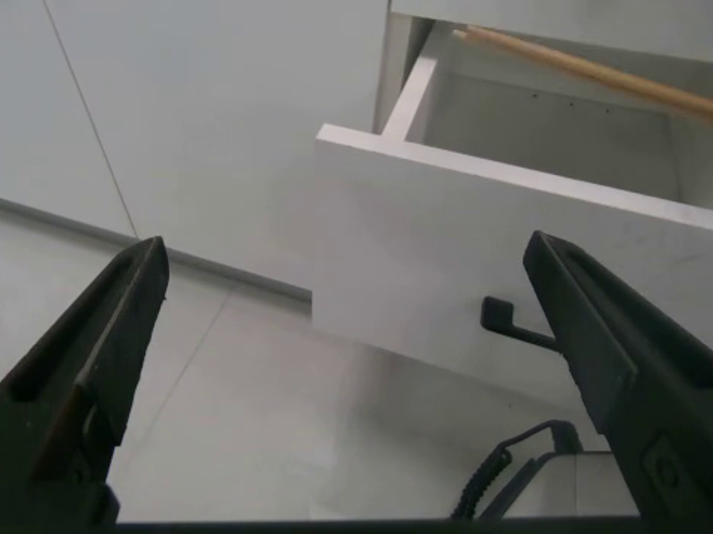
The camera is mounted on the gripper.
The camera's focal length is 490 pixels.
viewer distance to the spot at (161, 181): 65cm
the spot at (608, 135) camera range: 62cm
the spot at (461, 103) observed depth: 64cm
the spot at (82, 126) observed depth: 61cm
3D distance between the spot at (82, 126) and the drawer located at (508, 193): 56cm
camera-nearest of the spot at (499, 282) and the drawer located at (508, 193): the drawer located at (508, 193)
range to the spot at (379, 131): 51cm
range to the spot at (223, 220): 67cm
